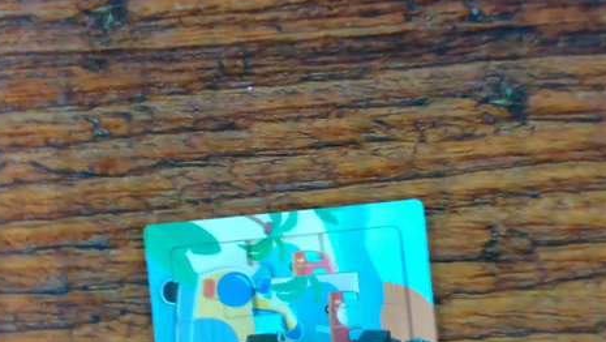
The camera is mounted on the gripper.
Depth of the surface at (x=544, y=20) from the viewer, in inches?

12 in

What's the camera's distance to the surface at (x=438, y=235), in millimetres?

310 mm

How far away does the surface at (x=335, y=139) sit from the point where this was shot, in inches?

12 in

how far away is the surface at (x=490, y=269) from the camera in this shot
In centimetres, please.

31 cm

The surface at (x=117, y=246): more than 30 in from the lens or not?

no

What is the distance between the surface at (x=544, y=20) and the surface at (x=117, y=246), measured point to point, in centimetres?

26 cm

